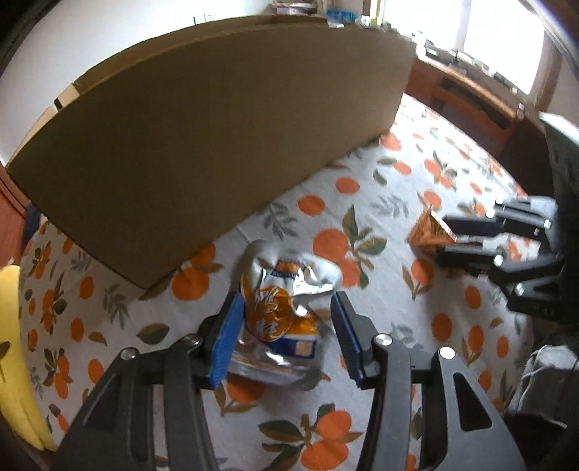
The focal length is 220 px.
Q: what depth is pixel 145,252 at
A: 10.4 cm
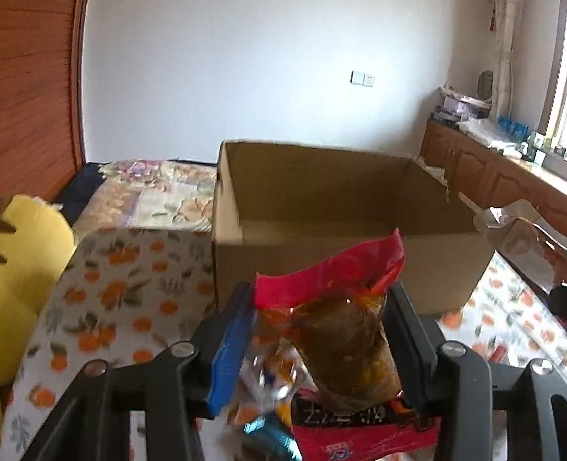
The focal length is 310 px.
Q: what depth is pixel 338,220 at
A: 50.4 cm
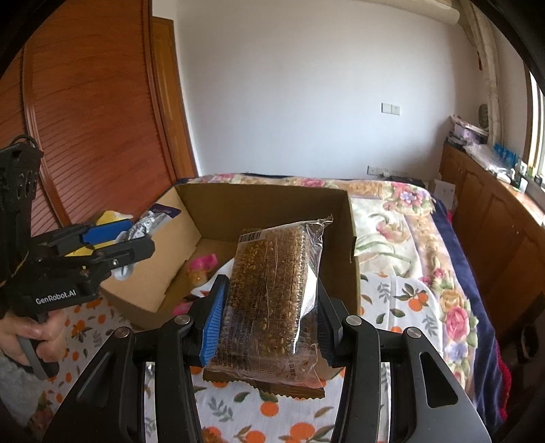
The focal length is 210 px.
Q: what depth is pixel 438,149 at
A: 135.0 cm
